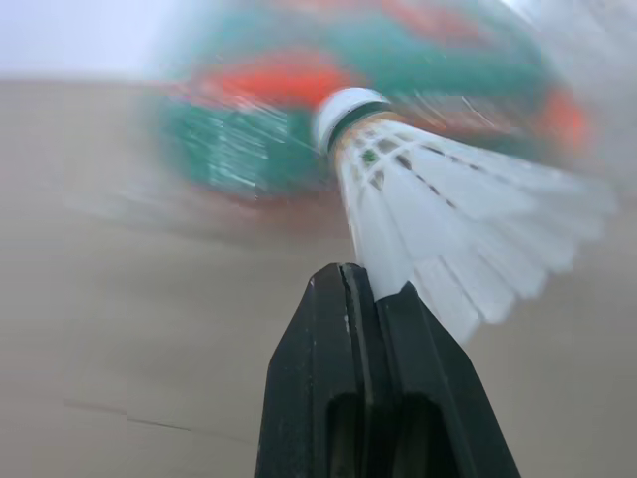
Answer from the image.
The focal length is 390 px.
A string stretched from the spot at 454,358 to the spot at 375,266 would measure twenty-four millimetres.
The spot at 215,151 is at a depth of two hundred six millimetres.
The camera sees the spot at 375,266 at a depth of seventy-nine millimetres.
